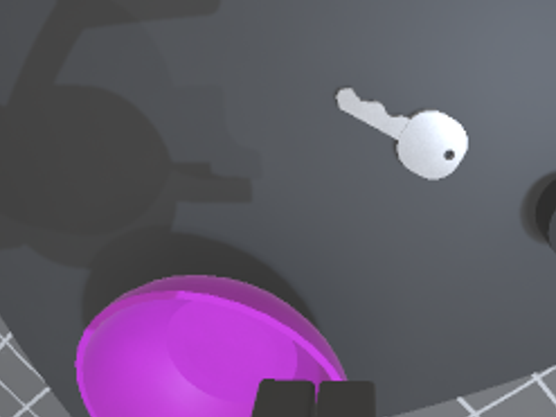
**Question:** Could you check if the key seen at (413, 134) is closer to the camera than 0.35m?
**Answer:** Yes.

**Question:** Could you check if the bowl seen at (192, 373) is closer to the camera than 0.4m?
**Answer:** Yes.

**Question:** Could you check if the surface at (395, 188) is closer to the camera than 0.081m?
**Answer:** No.

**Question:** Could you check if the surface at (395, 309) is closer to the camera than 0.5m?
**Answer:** Yes.

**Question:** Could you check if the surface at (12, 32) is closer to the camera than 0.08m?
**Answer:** No.

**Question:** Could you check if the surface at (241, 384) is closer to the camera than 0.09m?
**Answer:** No.

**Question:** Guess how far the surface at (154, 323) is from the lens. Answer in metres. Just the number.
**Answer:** 0.212

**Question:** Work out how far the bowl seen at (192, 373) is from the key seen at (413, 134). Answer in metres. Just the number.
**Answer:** 0.145

